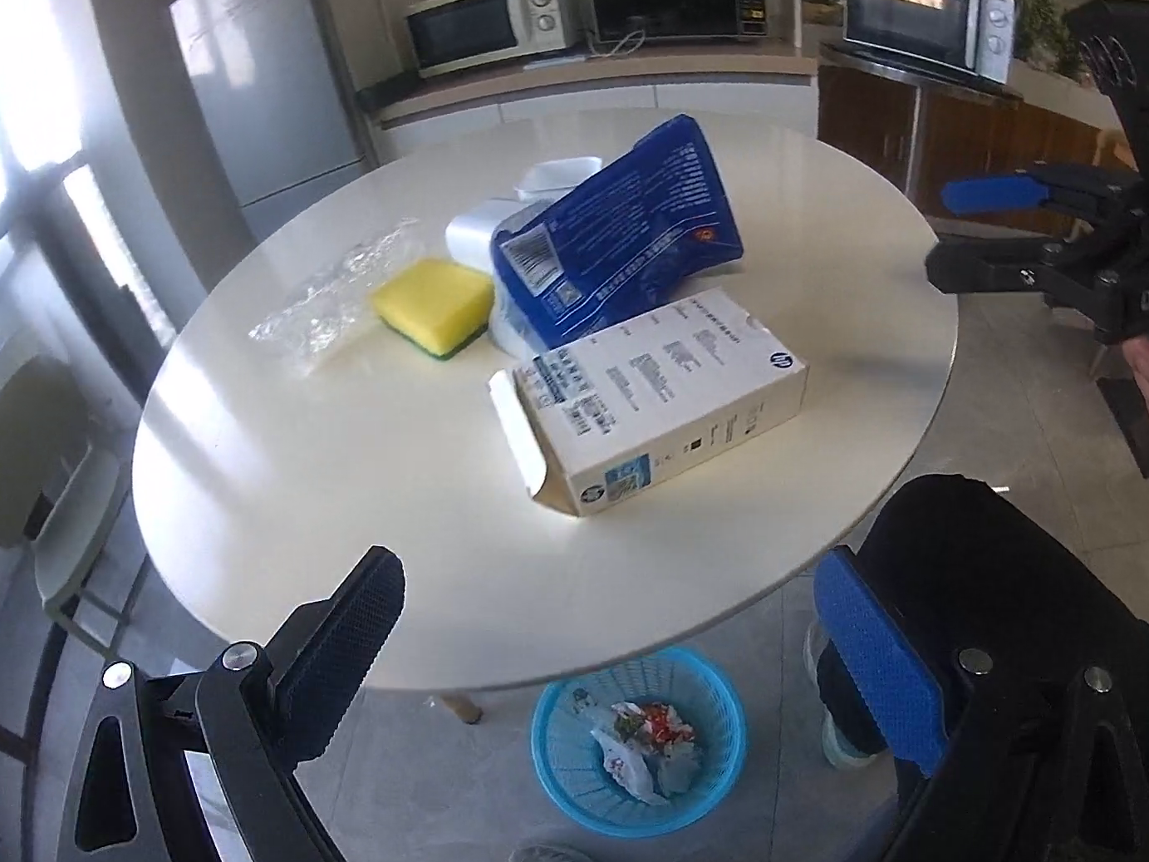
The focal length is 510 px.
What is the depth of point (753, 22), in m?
0.936
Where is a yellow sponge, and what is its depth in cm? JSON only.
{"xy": [435, 304], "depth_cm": 28.8}
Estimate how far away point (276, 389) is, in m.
0.302
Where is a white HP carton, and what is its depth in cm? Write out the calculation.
Pixel: (651, 404)
Endpoints: (513, 452), (786, 347)
Apparent span = sqrt((786 - 513)^2 + (452 - 347)^2) = 292 px
True span ≈ 12.3 cm
Depth = focal length * true span / apparent span = 510 * 12.3 / 292 = 21.5 cm
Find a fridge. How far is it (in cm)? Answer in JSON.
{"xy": [269, 71], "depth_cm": 88.8}
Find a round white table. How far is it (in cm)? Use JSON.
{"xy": [336, 495], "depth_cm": 23.0}
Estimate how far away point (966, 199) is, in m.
0.189
